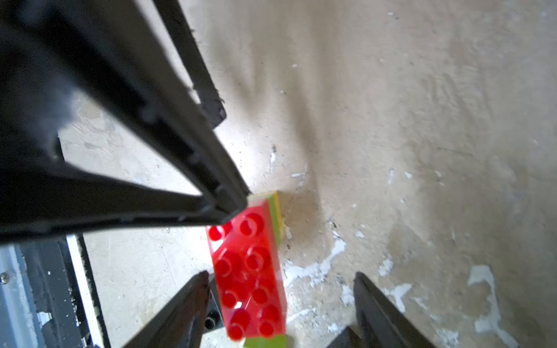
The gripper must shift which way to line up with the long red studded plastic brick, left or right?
Relative to the gripper, the long red studded plastic brick is on the left.
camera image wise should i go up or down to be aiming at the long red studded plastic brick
In the wrist camera frame, the gripper points at the long red studded plastic brick by going up.
